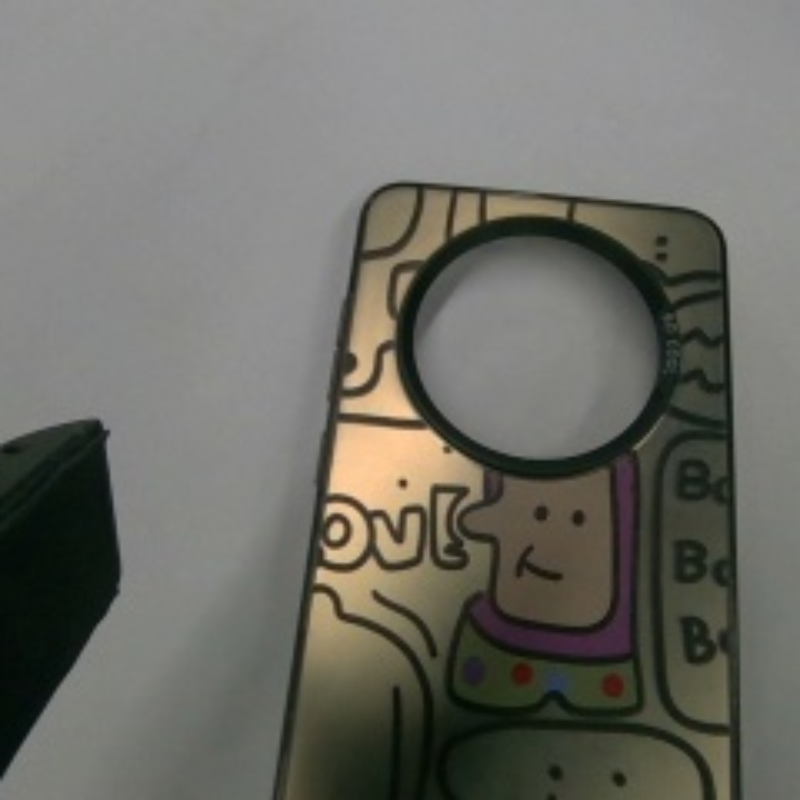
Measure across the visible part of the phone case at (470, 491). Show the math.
Physical size ≈ 7.8 cm
Endpoints: (321, 491), (728, 491)
Size in pixels = 728 - 321 = 407 px
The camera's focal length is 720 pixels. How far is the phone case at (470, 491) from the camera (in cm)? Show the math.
Distance from the camera = focal length · physical size / size in pixels = 720 · 7.8 / 407 = 13.8 cm
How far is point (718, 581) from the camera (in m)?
0.133
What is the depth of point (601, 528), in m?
0.135
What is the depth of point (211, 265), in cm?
16.5
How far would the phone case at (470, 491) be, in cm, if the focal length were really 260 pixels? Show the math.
Distance from the camera = focal length · physical size / size in pixels = 260 · 7.8 / 407 = 5.0 cm
